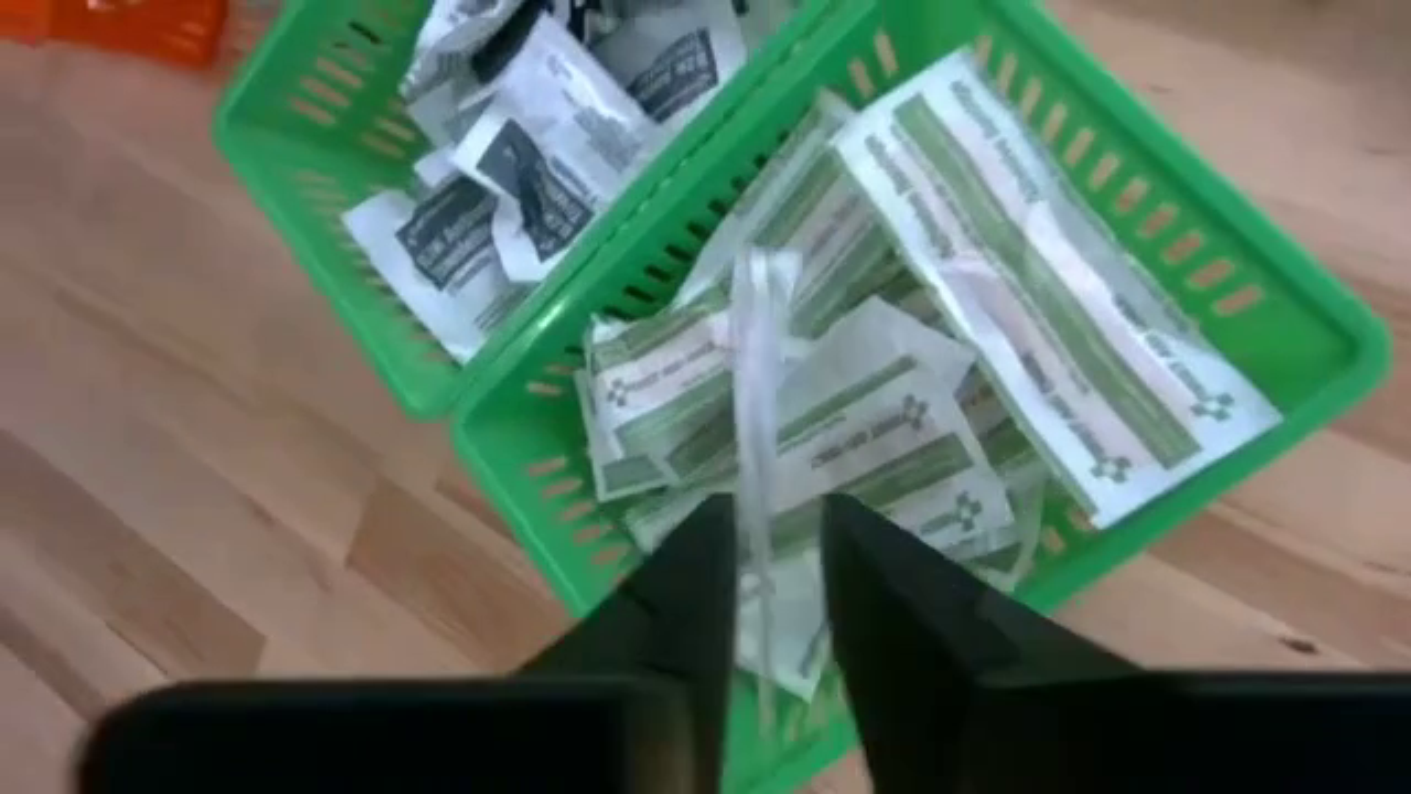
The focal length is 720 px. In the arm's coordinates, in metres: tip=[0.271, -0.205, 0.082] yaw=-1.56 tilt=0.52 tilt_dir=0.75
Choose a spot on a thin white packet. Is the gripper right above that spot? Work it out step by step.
Thin white packet: pixel (673, 51)
Where the gripper would land: (877, 470)
Offset right in the image ~ -0.041 m
Offset up in the image ~ 0.103 m
Image right, in the arm's axes = (cos(yaw), sin(yaw)) = (cos(-1.56), sin(-1.56)) = (0.011, -1.000)
Image up, in the arm's axes = (-sin(yaw), cos(yaw)) = (1.000, 0.011)
Move = offset right * image right + offset up * image up = -0.041 * (0.011, -1.000) + 0.103 * (1.000, 0.011) = (0.103, 0.042) m
New position = tip + move = (0.271, -0.205) + (0.103, 0.042) = (0.374, -0.163) m
Length of the move = sqrt(0.103**2 + 0.042**2) = 0.111 m
Lined up (within 0.02 m)? 0.111 >= 0.02, so no
